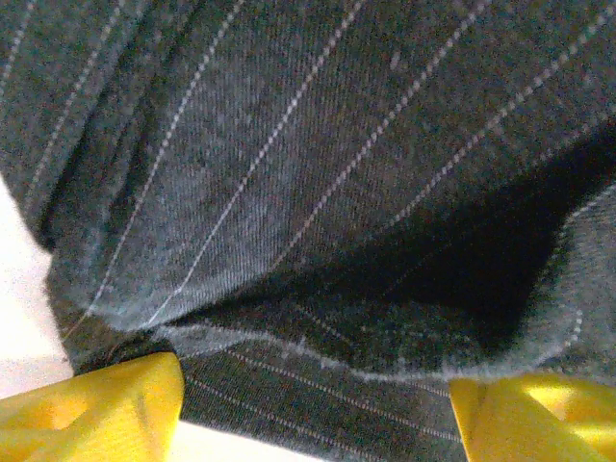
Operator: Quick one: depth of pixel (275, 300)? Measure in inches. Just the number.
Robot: 3.3
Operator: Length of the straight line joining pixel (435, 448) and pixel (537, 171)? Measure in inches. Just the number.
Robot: 3.4
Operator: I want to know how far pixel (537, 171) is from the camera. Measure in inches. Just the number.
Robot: 2.6
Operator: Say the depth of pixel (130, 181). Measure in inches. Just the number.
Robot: 2.8
